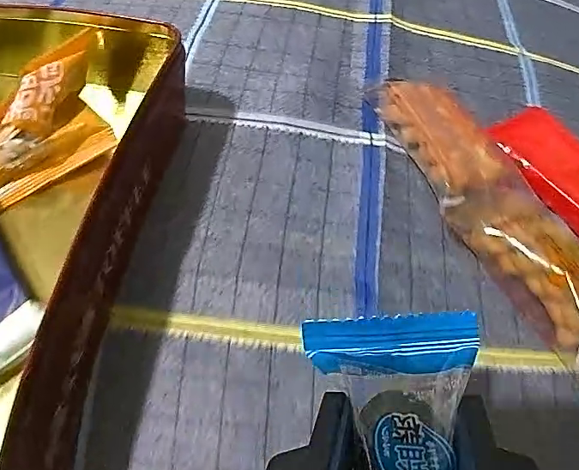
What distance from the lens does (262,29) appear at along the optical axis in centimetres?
29.9

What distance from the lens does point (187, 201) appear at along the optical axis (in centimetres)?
22.7

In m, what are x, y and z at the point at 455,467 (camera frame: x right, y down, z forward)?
(0.035, 0.052, 0.104)

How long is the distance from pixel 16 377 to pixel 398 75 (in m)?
0.245

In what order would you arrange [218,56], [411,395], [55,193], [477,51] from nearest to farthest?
[411,395] → [55,193] → [218,56] → [477,51]

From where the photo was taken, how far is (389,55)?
0.978ft

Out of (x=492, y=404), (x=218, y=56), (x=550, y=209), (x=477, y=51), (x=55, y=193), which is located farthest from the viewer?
(x=477, y=51)

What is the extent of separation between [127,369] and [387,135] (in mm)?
165

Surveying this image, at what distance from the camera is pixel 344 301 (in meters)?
0.208

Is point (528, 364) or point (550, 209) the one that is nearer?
point (528, 364)

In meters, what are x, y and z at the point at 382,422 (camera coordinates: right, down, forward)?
(0.020, 0.041, 0.110)

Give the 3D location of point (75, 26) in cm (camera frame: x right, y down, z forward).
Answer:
(-10.5, -9.8, 22.2)

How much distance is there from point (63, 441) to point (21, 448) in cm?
3.2

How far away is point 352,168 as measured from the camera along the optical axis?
24.6 cm

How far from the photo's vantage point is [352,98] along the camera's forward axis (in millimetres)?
273

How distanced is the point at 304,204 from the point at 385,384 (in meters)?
0.126

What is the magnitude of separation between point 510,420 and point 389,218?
0.336 feet

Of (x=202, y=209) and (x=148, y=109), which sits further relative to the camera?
(x=202, y=209)

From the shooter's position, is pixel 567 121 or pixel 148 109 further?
pixel 567 121

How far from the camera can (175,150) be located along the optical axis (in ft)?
0.794

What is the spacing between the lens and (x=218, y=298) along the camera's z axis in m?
0.204

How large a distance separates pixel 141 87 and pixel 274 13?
108 millimetres

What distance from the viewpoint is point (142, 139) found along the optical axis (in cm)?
19.4
